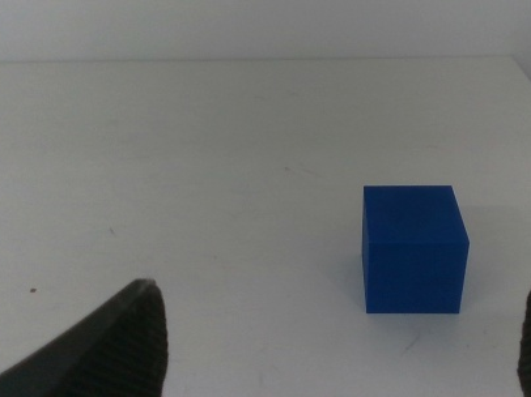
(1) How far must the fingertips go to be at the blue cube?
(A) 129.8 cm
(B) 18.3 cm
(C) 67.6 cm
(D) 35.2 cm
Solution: (B)
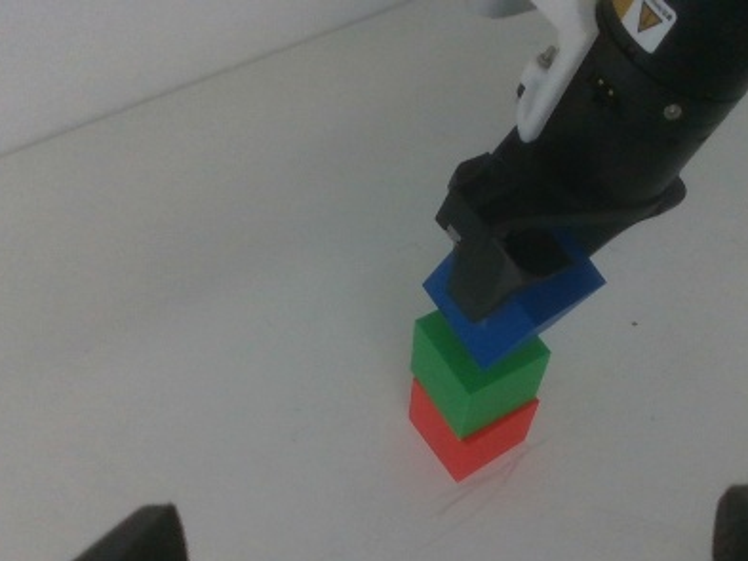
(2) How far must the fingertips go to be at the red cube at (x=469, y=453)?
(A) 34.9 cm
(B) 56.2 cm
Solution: (A)
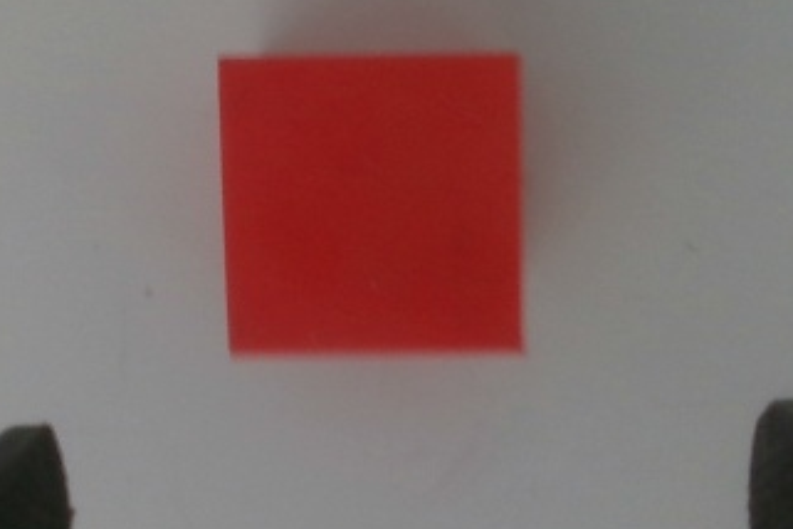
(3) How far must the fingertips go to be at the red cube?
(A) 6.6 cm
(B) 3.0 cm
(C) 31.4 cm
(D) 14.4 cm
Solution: (A)
